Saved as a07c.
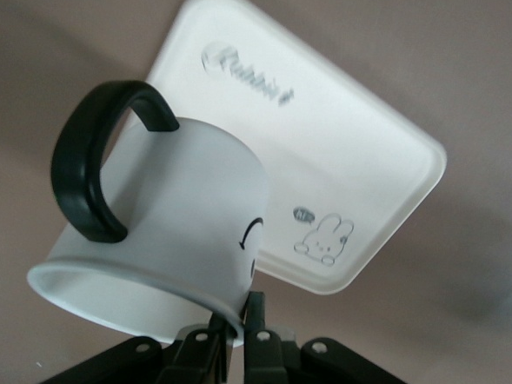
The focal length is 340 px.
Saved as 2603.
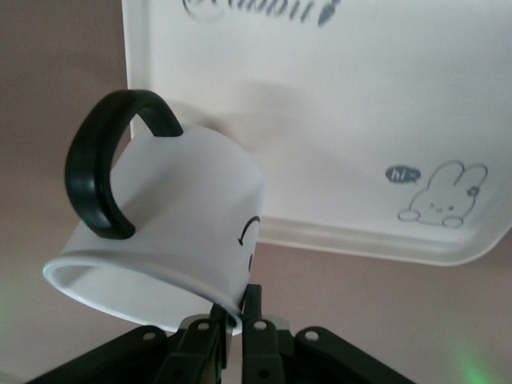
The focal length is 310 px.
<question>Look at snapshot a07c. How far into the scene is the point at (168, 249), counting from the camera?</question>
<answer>120mm</answer>
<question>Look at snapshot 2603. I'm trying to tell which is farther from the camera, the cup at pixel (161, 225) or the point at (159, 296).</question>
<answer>The point at (159, 296)</answer>
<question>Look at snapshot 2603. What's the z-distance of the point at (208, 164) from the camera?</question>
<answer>146mm</answer>
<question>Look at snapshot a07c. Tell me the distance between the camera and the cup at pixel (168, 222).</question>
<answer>125mm</answer>
